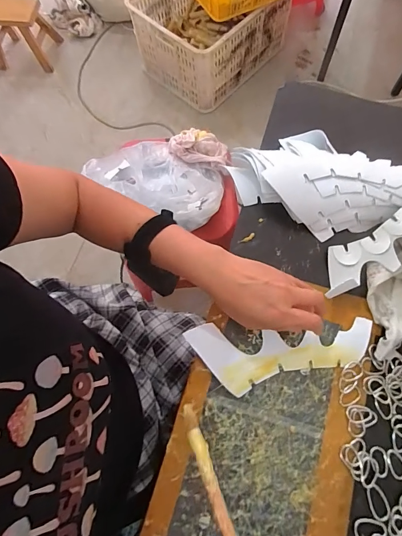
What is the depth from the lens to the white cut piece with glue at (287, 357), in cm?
41.7
